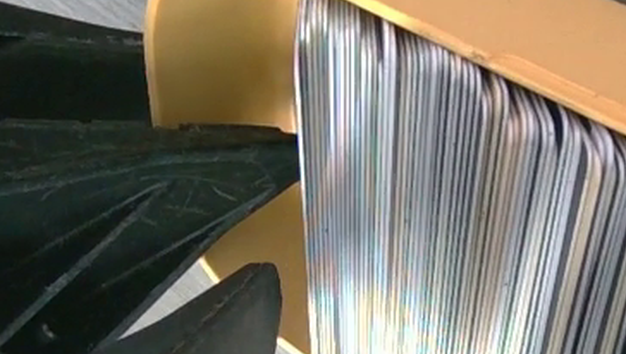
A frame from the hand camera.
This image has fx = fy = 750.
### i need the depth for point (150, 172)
16.3 centimetres.

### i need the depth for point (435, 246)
12.8 centimetres.

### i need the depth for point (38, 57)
17.5 centimetres.

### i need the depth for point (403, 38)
11.7 centimetres.

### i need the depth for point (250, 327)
13.1 centimetres.

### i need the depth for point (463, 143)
11.4 centimetres.

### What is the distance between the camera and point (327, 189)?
14.1 centimetres.

